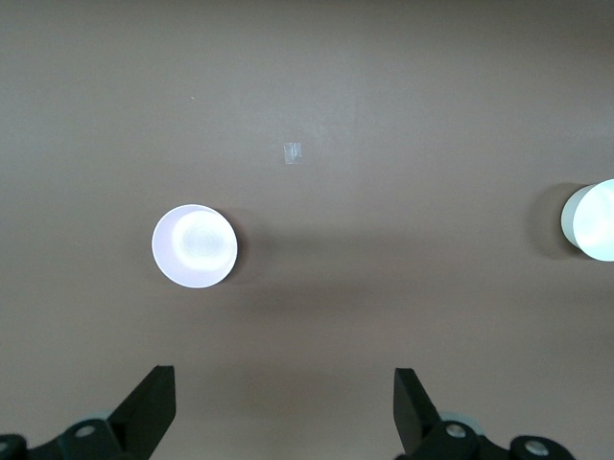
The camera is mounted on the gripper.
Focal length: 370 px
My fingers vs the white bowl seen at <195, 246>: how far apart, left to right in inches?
6.6in left
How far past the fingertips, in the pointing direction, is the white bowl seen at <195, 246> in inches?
roughly 16.0in
